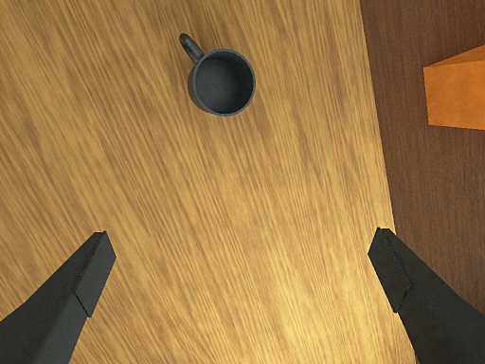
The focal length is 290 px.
### Depth estimate for the mug seen at (219,80), please. (Unit: millimetres) A rough figure will do. Don't use digits.
Four hundred twenty-eight millimetres.

### How much more must the gripper move forward for its fingers to be level with the point at (37,0) in millimetres? A rough figure will do. Don't use digits.
Three hundred thirty-five millimetres.

### does the point at (262,0) fall within 580 millimetres of gripper tips
Return a boolean.
True

### What advance is still needed to bring the fingertips level with the point at (69,100) in millimetres? A rough figure will do. Don't use digits.
Two hundred ninety-nine millimetres.

### The mug seen at (219,80) sits on which side of the fingers, left or right?
Left.

### Does the point at (69,100) lie on the left-hand or right-hand side of the gripper?
Left.

